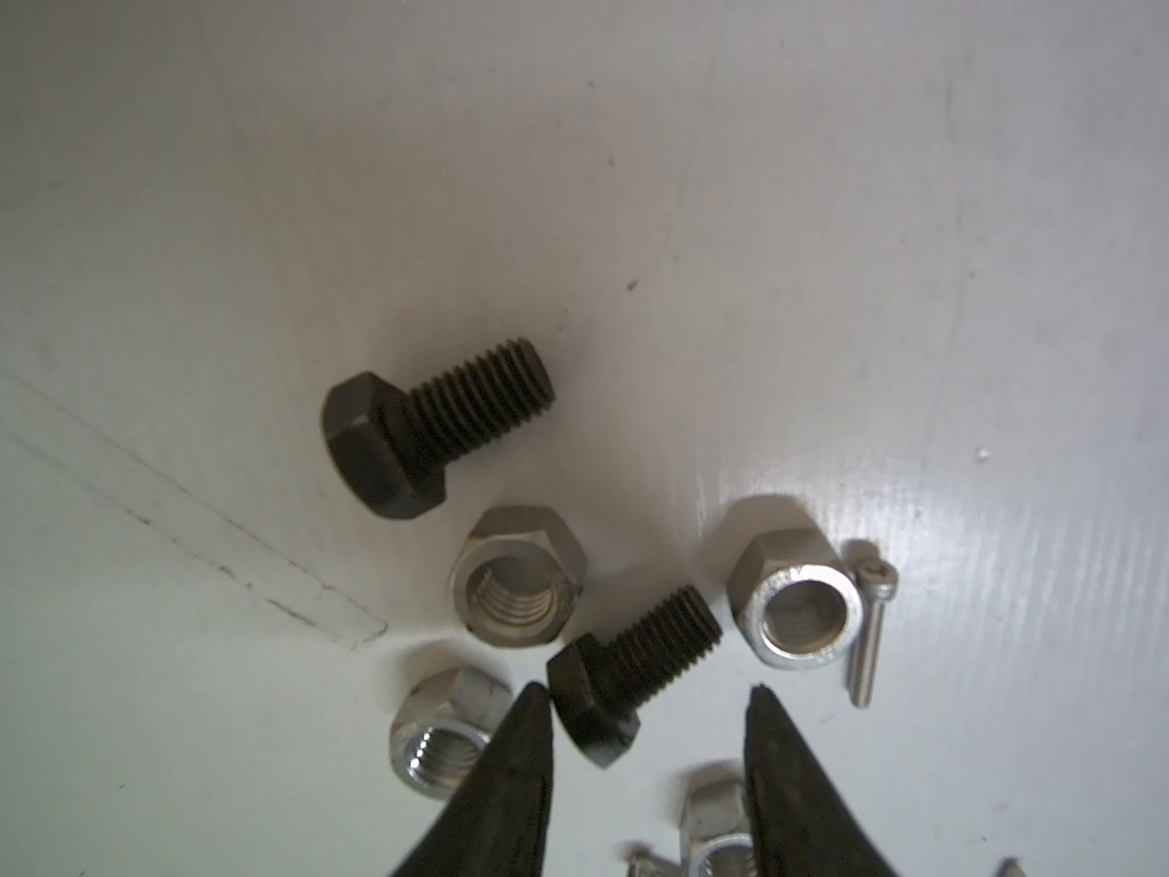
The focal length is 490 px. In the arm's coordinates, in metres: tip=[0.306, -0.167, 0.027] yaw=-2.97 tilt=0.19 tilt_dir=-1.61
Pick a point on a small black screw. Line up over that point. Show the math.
Small black screw: at (634, 669)
Spot straight below the gripper: (647, 706)
Offset right in the image ~ -0.002 m
Offset up in the image ~ 0.007 m
Image right, in the arm's axes = (cos(yaw), sin(yaw)) = (cos(-2.97), sin(-2.97)) = (-0.985, -0.171)
Image up, in the arm's axes = (-sin(yaw), cos(yaw)) = (0.171, -0.985)
Move = offset right * image right + offset up * image up = -0.002 * (-0.985, -0.171) + 0.007 * (0.171, -0.985) = (0.003, -0.007) m
New position = tip + move = (0.306, -0.167) + (0.003, -0.007) = (0.309, -0.174) m
Length of the move = sqrt(0.003**2 + (-0.007)**2) = 0.008 m
Already lined up (within 0.02 m)? 0.008 < 0.02, so yes
